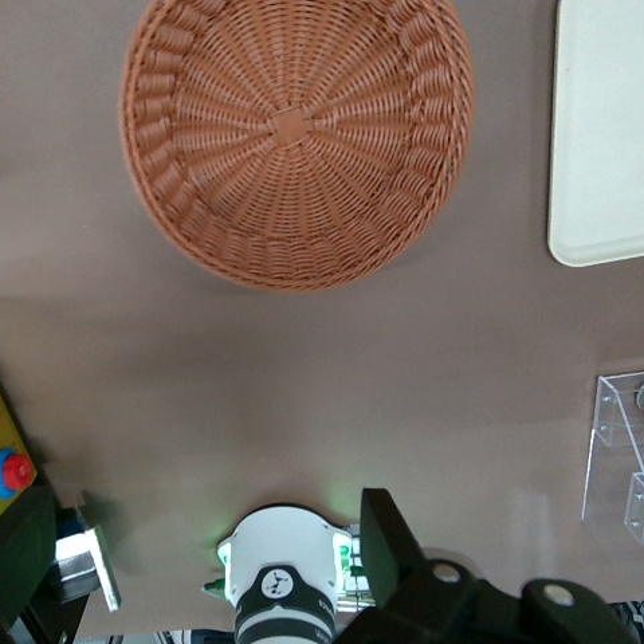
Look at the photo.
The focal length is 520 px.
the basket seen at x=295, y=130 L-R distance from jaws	5.5 centimetres right
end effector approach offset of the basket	34.5 centimetres
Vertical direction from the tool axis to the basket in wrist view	up
